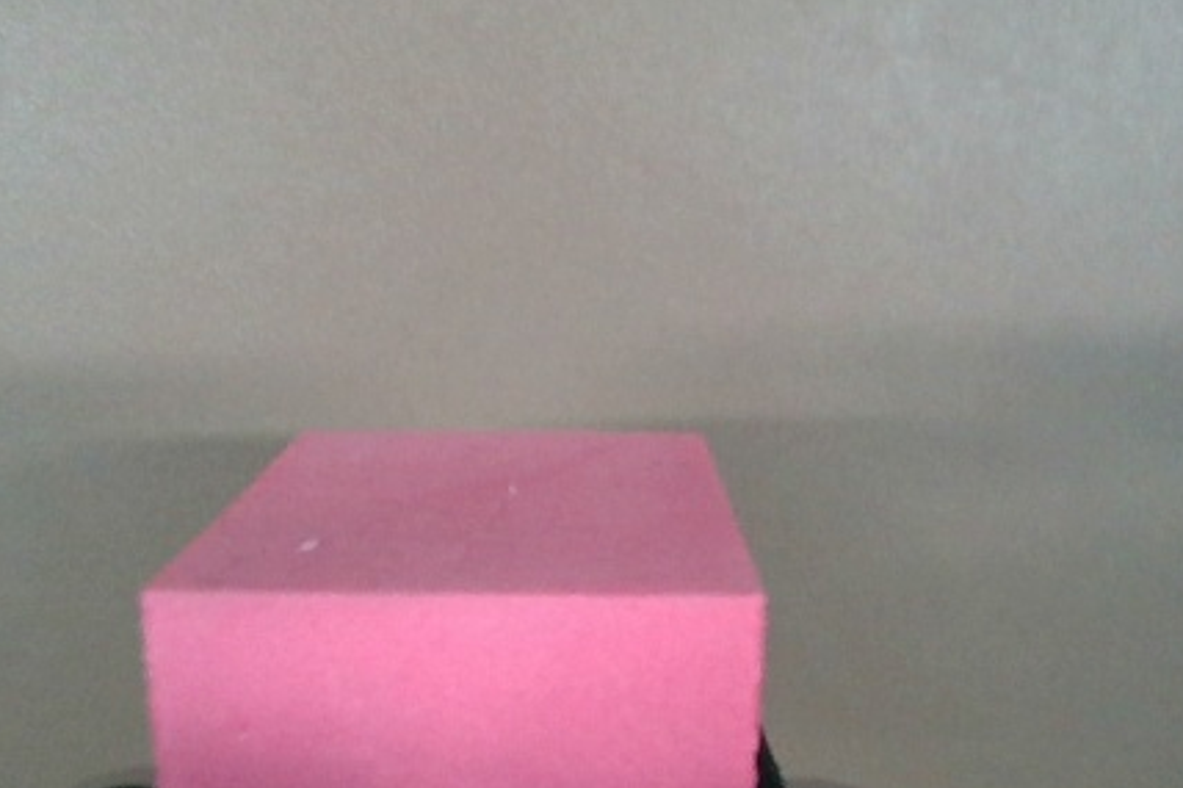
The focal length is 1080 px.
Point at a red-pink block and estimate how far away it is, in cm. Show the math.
Position in the image: (446, 651)
Edge pixels: (150, 673), (765, 625)
Apparent span = √((765 − 150)² + (673 − 625)²) = 617 px
Physical span ≈ 5.9 cm
Distance = focal length × physical span ÷ apparent span = 1080 × 5.9 ÷ 617 = 10.3 cm
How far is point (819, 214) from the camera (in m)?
0.24
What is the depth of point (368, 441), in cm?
16.0
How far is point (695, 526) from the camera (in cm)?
12.5
